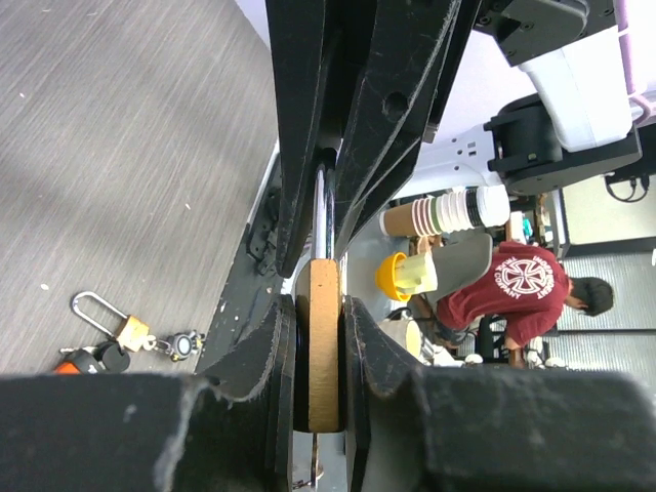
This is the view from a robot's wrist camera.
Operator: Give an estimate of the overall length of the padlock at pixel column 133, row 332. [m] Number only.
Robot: 0.080
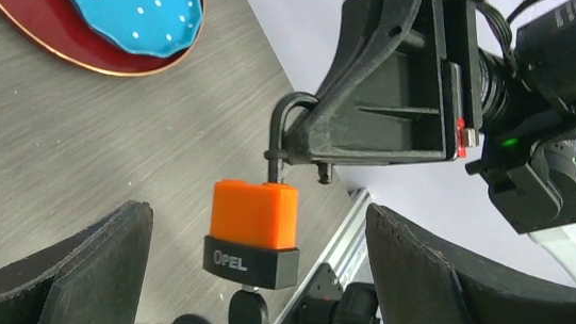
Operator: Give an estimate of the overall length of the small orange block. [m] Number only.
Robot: 0.036
